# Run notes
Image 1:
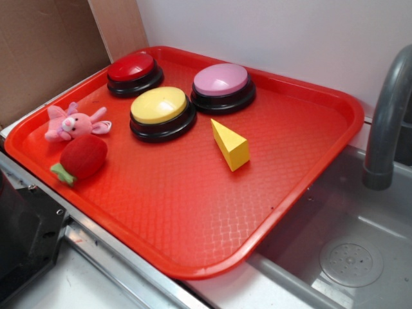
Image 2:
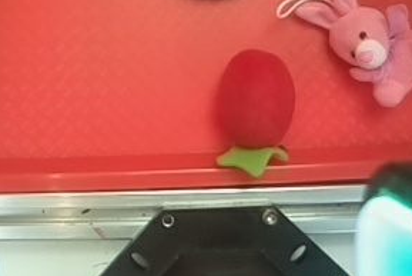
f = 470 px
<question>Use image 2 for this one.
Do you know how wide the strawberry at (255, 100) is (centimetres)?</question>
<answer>4.2</answer>
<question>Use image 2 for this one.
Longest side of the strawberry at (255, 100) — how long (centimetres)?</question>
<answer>7.2</answer>
